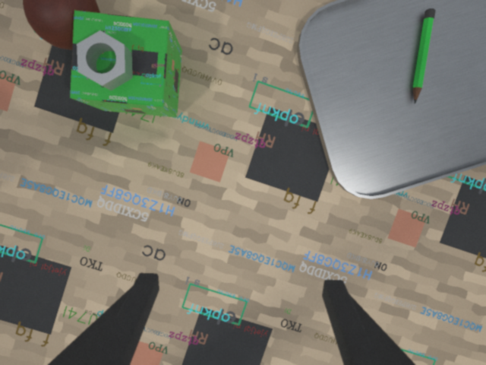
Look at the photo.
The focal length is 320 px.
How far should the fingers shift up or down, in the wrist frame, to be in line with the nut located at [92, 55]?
7.3 centimetres up
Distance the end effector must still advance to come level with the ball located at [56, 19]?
18.5 centimetres
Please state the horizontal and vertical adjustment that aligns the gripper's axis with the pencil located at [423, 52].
16.6 centimetres to the right, then 7.8 centimetres up
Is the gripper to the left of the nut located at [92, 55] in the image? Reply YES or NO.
NO
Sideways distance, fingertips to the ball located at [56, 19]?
14.6 centimetres to the left
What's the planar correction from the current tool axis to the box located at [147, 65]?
7.3 centimetres to the left, then 6.7 centimetres up
